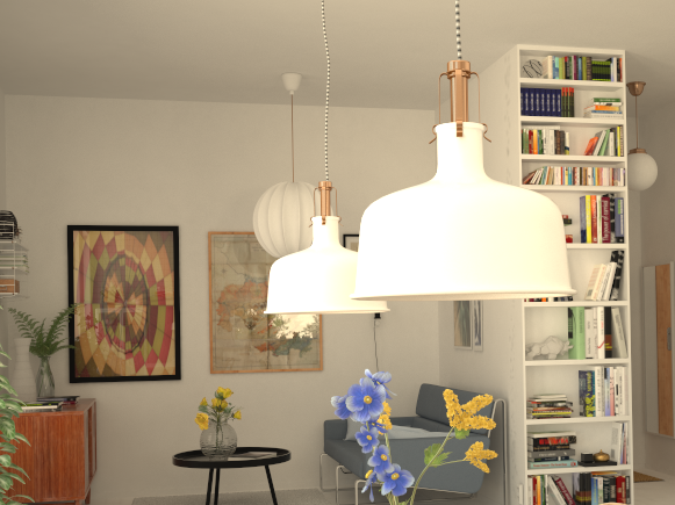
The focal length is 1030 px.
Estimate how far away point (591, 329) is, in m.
6.462
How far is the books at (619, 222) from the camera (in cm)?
650.4
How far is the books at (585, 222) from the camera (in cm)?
647.1
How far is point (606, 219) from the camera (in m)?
6.453
